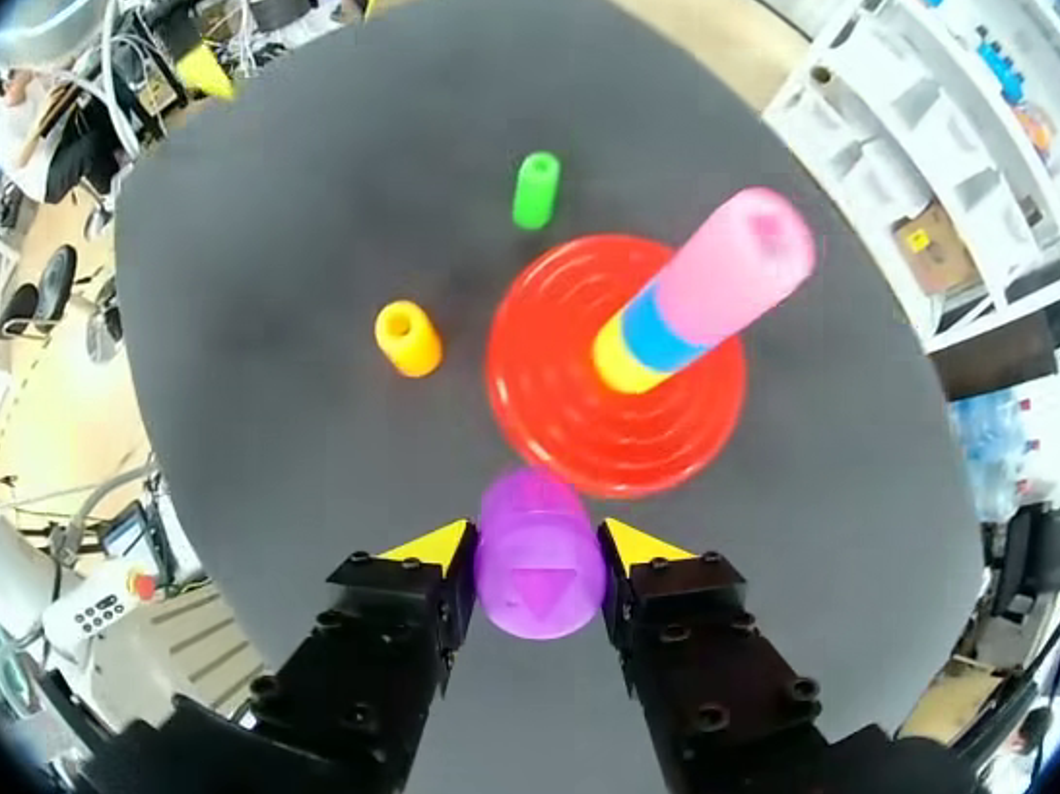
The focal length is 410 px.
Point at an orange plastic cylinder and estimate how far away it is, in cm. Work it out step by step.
Position in the image: (408, 340)
Endpoints: (387, 355), (431, 322)
Size in pixels = √((431 - 387)² + (355 - 322)²) = 55 px
Real size ≈ 2.9 cm
Depth = focal length · real size / size in pixels = 410 · 2.9 / 55 = 21.6 cm
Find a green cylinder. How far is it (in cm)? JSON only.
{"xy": [542, 167], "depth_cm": 23.9}
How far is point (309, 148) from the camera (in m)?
0.277
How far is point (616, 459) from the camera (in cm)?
23.2
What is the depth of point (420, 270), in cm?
26.5
